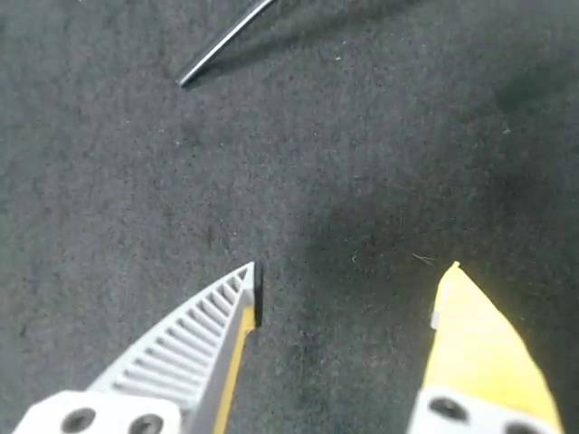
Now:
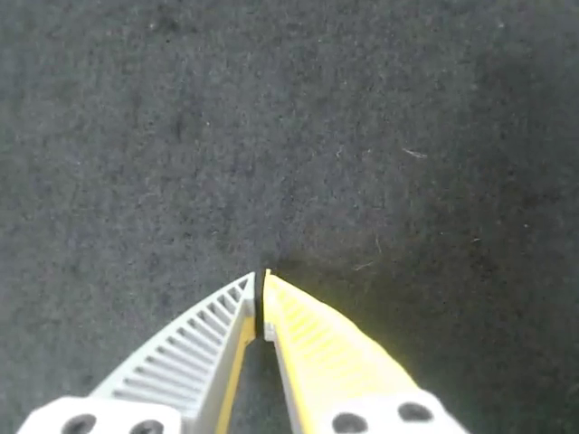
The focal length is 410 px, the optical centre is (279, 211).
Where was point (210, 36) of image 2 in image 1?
[232, 150]
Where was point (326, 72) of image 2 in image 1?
[340, 180]
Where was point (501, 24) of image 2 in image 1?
[506, 127]
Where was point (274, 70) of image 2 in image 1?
[292, 180]
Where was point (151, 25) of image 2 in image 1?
[178, 142]
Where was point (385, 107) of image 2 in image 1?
[396, 210]
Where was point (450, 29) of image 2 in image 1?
[457, 134]
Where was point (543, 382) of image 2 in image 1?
out of view
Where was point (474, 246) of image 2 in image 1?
hidden
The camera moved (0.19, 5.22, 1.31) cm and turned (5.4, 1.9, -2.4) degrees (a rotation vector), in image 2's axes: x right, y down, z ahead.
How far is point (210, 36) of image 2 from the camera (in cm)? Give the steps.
In image 1: (232, 150)
Lens distortion: small
Corrected for the turn = (232, 150) rotated by (-5.4, -1.9, 2.4) degrees = (220, 187)
Shift in y = 187 − 36 = 151 px
Pixels from centre = 187 − 211 = -24 px
Depth = (focal length × move down − pixels from centre × move ahead) ÷ shift = (410 × 5.22 − (-24) × 1.31) ÷ 151 = (2140.2 − (-31.44)) ÷ 151 = 2171.64 ÷ 151 = 14.4 cm
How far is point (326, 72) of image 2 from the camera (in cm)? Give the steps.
In image 1: (340, 180)
Lens distortion: small
Corrected for the turn = (340, 180) rotated by (-5.4, -1.9, 2.4) degrees = (326, 221)
Shift in y = 221 − 72 = 149 px
Pixels from centre = 221 − 211 = 10 px
Depth = (focal length × move down − pixels from centre × move ahead) ÷ shift = (410 × 5.22 − 10 × 1.31) ÷ 149 = (2140.2 − 13.1) ÷ 149 = 2127.1 ÷ 149 = 14.3 cm
